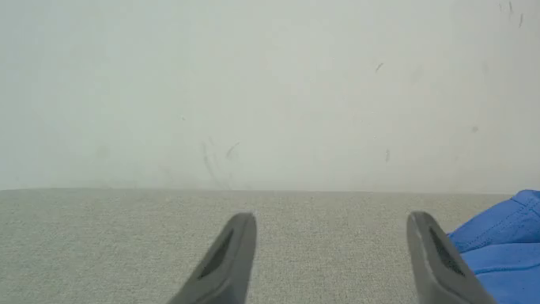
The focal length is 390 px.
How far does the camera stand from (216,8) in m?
0.507

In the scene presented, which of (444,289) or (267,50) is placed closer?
(444,289)

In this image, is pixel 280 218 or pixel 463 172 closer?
pixel 280 218

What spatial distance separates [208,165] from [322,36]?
0.248 m

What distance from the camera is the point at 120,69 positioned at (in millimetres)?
550

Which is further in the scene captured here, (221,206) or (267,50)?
(267,50)

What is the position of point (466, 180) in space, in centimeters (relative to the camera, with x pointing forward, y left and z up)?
(57.6, -30.7, -4.5)

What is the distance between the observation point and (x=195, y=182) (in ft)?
2.013

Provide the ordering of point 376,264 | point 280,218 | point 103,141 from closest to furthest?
point 376,264 → point 280,218 → point 103,141

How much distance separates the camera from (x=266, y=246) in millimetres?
344

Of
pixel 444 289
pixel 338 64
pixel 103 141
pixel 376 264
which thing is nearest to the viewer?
pixel 444 289

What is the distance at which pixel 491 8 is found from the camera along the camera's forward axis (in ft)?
1.537

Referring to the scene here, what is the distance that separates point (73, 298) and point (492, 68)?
1.743 ft

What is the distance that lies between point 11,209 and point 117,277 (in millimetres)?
186

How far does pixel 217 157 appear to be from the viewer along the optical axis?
23.38 inches

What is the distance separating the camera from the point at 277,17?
1.654ft

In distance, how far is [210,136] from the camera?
0.581 meters

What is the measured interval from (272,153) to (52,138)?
29.8 centimetres

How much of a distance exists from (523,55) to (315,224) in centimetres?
37.9

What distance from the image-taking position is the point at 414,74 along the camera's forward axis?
1.689 feet

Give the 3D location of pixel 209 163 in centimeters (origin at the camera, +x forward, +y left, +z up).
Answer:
(59.9, 8.5, -1.8)

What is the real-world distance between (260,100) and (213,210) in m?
0.196

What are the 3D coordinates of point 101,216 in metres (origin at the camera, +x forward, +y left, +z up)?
(0.407, 0.158, -0.062)
